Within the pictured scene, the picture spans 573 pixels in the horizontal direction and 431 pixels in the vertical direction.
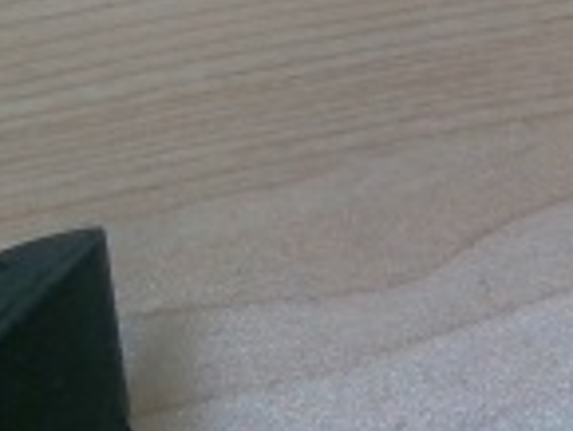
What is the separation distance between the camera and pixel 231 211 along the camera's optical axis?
0.113 meters

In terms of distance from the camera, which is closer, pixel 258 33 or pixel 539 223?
pixel 539 223

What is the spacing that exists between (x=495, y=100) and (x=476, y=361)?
0.119 feet

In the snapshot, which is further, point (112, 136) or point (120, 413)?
point (112, 136)

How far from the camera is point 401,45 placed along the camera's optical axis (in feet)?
0.393

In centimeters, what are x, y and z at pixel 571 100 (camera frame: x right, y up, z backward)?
(3.8, 1.6, -11.1)

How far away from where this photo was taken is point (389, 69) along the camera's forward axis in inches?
4.66

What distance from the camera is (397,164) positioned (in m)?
0.112

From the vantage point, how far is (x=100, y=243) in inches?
3.38

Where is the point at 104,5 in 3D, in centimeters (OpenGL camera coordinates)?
(-2.5, 3.0, -13.1)

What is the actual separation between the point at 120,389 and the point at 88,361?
0.016 metres

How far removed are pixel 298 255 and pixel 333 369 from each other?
0.016 meters

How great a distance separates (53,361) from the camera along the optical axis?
7.8 centimetres

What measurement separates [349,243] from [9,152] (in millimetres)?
48

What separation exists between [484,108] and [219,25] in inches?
1.58

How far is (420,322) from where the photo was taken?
0.334 feet

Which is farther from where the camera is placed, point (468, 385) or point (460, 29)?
point (460, 29)

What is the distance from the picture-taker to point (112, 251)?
0.113 meters

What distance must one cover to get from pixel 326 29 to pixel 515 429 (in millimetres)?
62

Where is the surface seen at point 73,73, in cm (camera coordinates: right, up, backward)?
(-2.9, 2.0, -12.7)

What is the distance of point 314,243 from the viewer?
0.109m
